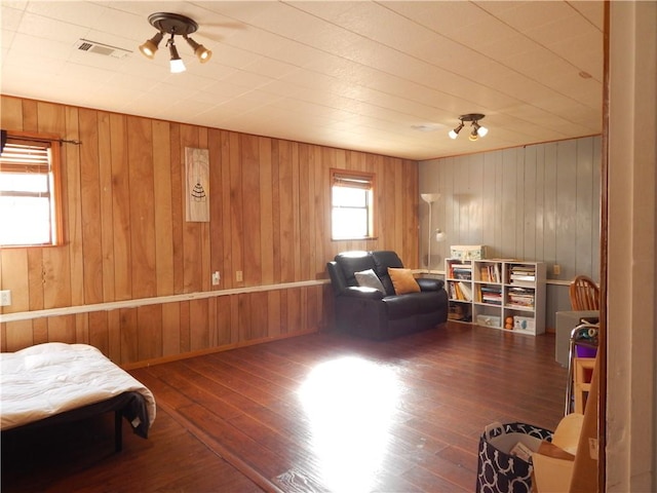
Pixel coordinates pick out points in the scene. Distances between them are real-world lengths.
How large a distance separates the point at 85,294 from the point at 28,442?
141cm

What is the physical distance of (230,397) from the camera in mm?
3375

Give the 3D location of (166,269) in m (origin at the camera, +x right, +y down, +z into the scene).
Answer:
(-1.57, 0.22, 4.29)

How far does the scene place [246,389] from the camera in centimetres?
354

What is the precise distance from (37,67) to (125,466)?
8.22 feet

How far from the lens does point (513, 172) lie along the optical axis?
5758 millimetres

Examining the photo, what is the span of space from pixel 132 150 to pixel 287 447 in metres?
2.96

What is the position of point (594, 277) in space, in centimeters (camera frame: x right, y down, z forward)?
(304, 36, 504)

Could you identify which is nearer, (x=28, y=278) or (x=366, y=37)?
(x=366, y=37)

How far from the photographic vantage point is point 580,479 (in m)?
0.93

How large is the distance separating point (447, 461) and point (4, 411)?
2.32 metres

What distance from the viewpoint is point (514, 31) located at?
2.37 m

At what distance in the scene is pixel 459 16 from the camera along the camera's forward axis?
7.18ft

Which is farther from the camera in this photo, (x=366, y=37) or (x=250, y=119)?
(x=250, y=119)

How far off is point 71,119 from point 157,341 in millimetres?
2105

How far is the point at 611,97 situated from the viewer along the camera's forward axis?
1.93ft

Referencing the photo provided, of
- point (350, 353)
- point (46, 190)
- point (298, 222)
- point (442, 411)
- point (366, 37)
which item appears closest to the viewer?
point (366, 37)

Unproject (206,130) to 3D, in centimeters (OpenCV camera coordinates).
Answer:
(-125, -119, 454)

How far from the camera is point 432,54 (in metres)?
2.66

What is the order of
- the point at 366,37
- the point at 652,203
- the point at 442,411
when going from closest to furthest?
the point at 652,203 < the point at 366,37 < the point at 442,411

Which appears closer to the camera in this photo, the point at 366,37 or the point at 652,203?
the point at 652,203

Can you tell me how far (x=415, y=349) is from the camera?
4.64m

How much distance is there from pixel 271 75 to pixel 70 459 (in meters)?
2.65
